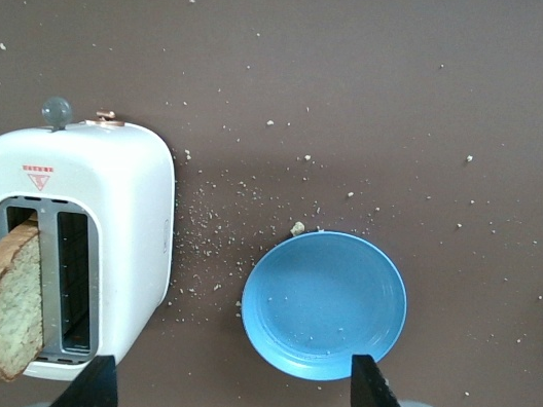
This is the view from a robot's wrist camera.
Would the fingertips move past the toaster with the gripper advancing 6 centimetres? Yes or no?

no

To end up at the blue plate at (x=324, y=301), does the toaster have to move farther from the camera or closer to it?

farther

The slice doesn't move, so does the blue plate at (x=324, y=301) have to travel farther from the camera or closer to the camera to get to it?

closer

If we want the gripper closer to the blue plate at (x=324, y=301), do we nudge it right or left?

right

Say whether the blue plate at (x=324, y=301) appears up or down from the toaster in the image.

down

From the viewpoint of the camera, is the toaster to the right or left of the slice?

right

